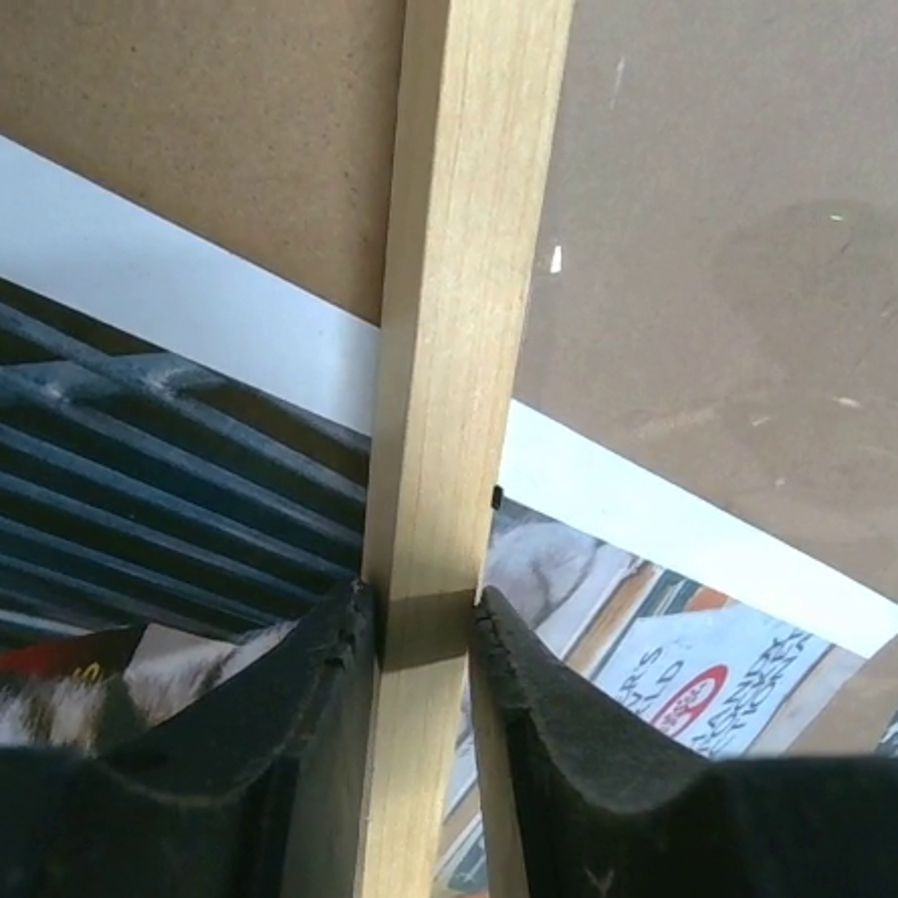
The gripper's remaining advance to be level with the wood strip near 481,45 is 0.030 m.
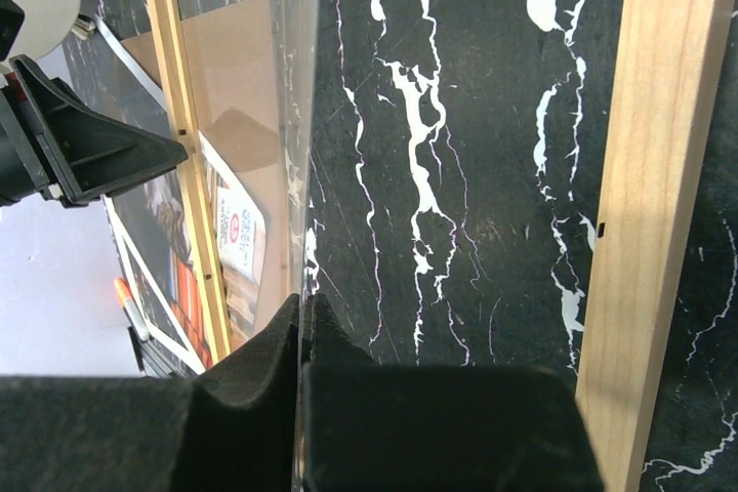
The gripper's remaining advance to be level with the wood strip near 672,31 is 0.024 m.
